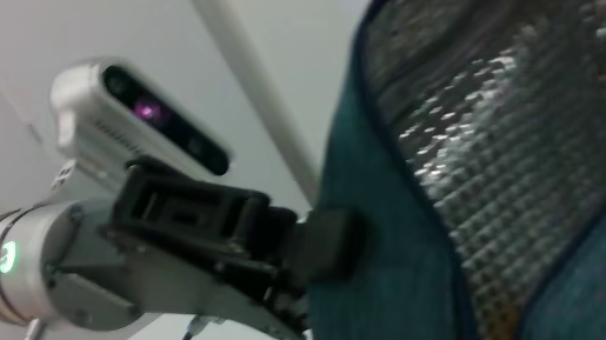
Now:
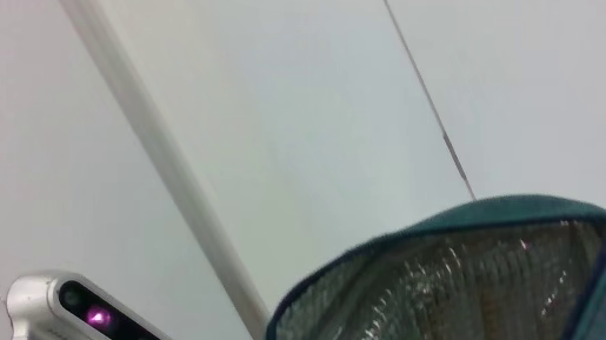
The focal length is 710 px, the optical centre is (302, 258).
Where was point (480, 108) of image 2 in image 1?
out of view
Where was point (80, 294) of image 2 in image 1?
[126, 82]
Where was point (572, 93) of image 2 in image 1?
out of view
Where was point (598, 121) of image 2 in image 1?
out of view
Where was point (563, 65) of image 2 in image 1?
out of view
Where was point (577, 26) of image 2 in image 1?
out of view
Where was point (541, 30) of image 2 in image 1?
out of view
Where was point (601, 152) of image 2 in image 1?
out of view
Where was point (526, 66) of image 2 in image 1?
out of view
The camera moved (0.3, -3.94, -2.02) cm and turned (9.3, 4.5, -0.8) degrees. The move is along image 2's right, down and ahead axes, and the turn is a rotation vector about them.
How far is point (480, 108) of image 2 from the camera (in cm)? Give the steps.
Same point in image 1: out of view, so can't triangulate
Depth by eye ≈ 52.6 cm
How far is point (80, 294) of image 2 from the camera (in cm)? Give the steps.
Same point in image 1: (126, 82)
Lens distortion: small
Corrected for the turn = (126, 82) rotated by (-9.3, -4.5, 0.8) degrees = (73, 195)
Parallax in y = 195 - 294 = -99 px
Pixels from centre = 195 - 258 = -63 px
Depth = (focal length · move down - pixels from centre · move ahead) / parallax = (710 · (-3.94) - (-63) · (-2.02)) / (-99) = (-2797.4 - 127.26) / (-99) = -2924.66 / (-99) = 29.5 cm
